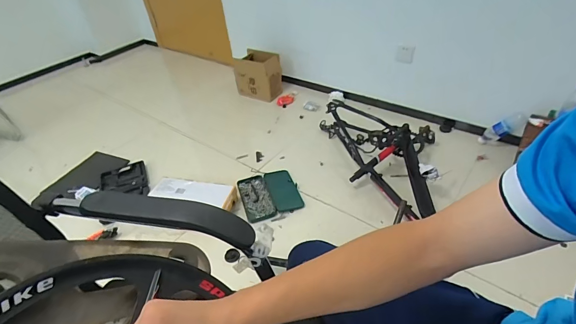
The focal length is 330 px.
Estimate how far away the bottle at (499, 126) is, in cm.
153.9
